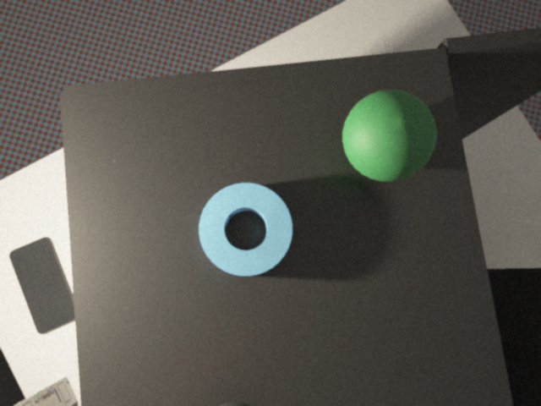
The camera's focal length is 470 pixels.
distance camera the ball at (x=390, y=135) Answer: 31.2 cm
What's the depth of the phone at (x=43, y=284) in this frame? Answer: 82.4 cm
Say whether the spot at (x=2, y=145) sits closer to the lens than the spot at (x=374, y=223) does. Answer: no
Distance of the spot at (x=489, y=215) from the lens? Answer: 88.7 cm
